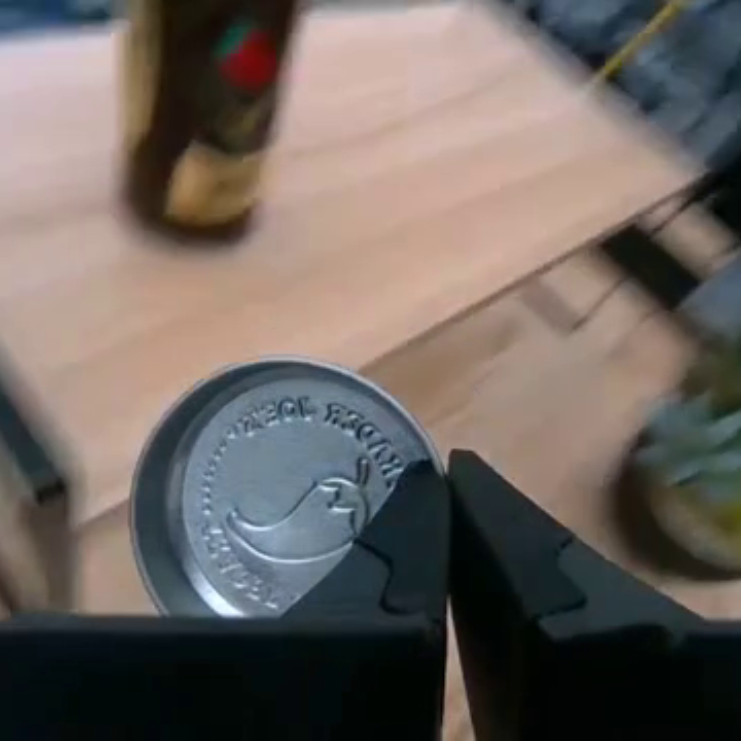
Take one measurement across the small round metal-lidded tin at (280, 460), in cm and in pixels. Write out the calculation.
True size ≈ 4.8 cm
Opposite edges: (149, 589), (363, 379)
Size in the image = sqrt((363 - 149)^2 + (589 - 379)^2) = 300 px
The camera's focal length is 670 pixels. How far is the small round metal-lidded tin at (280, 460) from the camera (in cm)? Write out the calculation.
Distance from the camera = focal length * true size / size in the image = 670 * 4.8 / 300 = 10.7 cm
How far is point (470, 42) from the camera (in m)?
0.408
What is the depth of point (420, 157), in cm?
31.3
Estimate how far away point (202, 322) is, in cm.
21.3
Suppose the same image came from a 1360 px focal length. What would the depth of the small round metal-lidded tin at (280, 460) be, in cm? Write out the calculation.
Distance from the camera = focal length * true size / size in the image = 1360 * 4.8 / 300 = 21.8 cm
